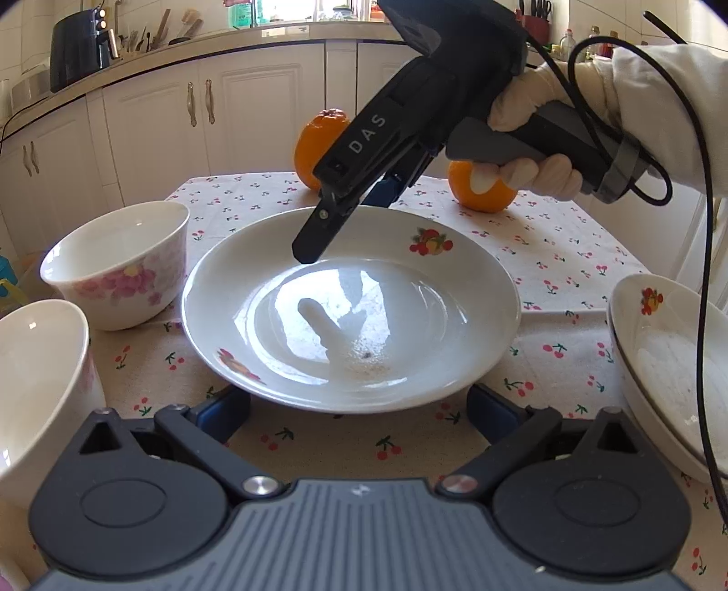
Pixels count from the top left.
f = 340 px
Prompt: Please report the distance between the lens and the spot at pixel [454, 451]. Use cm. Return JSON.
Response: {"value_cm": 13.4}

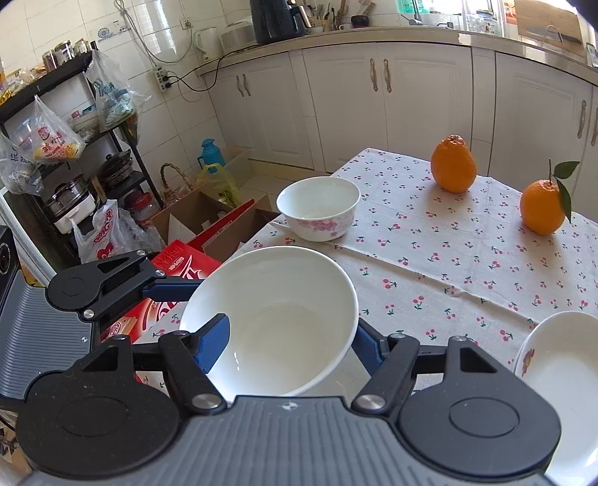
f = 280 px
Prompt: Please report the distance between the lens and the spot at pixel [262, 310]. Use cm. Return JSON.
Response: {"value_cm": 17.5}

